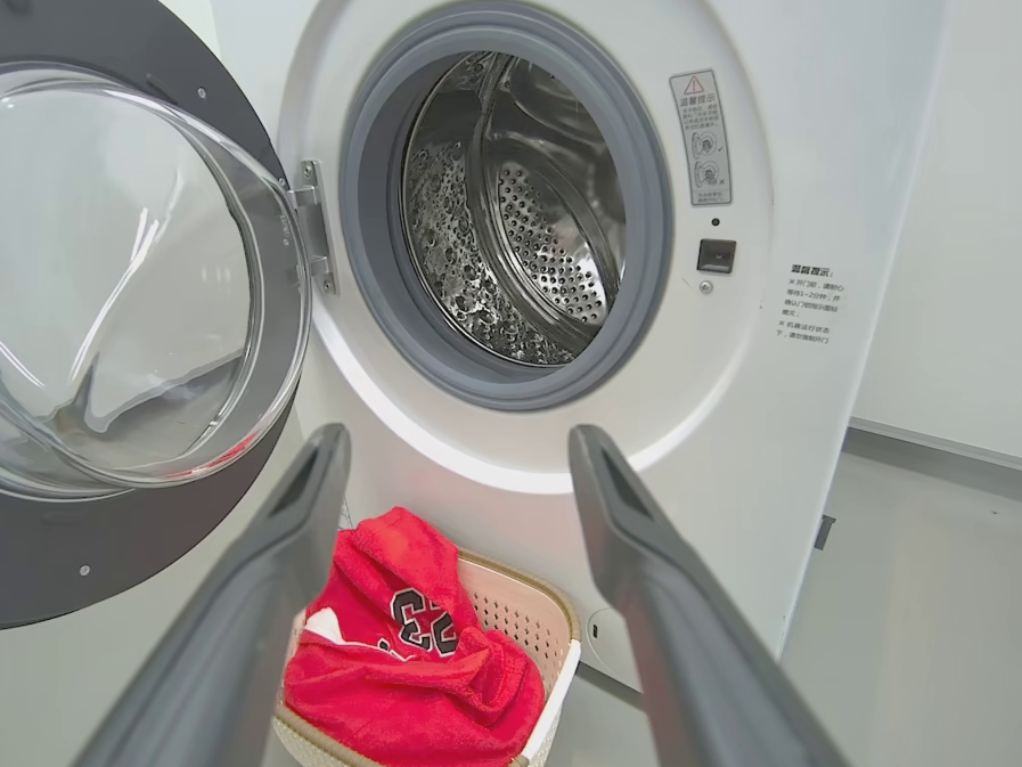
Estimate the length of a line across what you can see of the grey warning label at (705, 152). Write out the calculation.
Physical size ≈ 8.0 cm
Edges: (692, 73), (715, 205)
Size in pixels = √((715 - 692)² + (205 - 73)²) = 134 px
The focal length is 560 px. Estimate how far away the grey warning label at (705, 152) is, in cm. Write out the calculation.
Depth = focal length × physical size / size in pixels = 560 × 8.0 / 134 = 33.4 cm
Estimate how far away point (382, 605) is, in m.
0.619
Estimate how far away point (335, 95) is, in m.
0.512
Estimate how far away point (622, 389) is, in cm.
45.9
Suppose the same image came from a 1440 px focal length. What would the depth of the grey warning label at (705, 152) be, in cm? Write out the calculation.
Depth = focal length × physical size / size in pixels = 1440 × 8.0 / 134 = 86.0 cm
